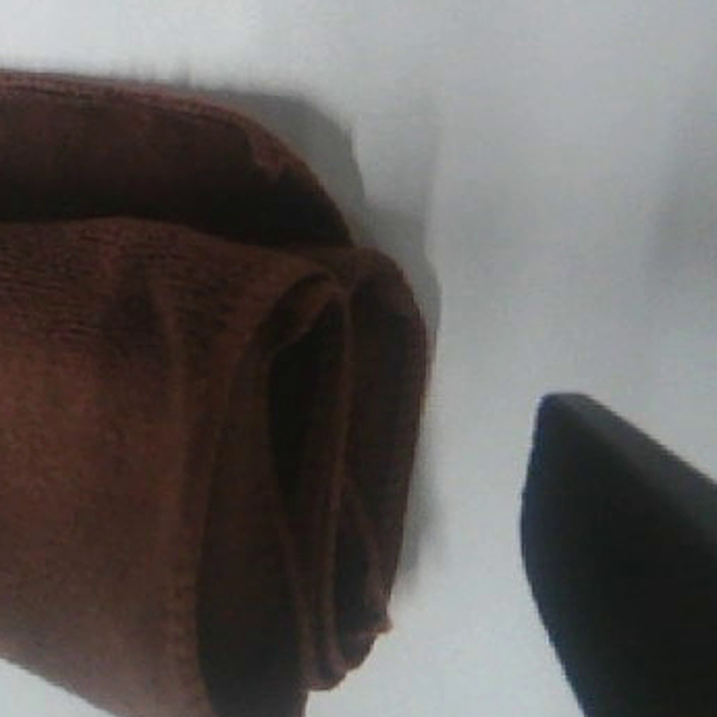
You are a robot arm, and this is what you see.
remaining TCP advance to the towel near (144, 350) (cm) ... 3.2
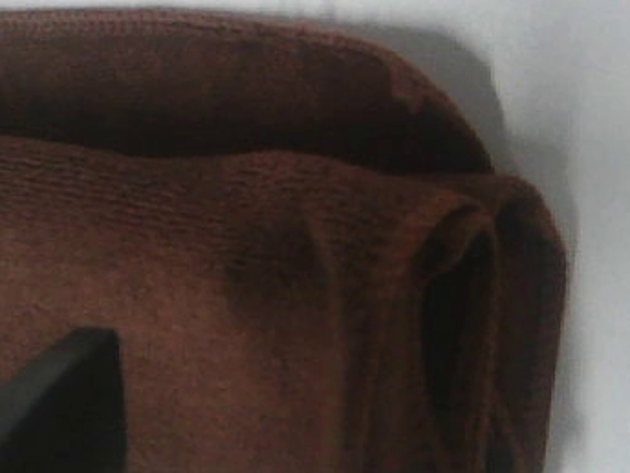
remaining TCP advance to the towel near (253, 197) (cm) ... 3.1
